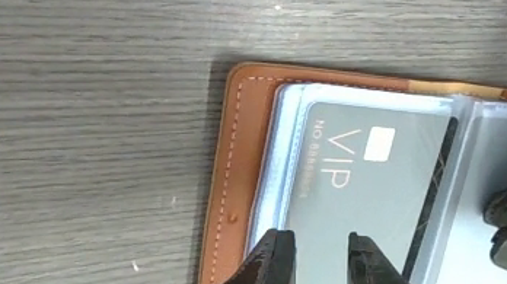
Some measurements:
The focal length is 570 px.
If I wanted my jaws lined up with the grey credit card marked VIP at (367, 158), how far would I slide sideways?
To be in line with the grey credit card marked VIP at (367, 158), the fingertips should slide 0.015 metres to the right.

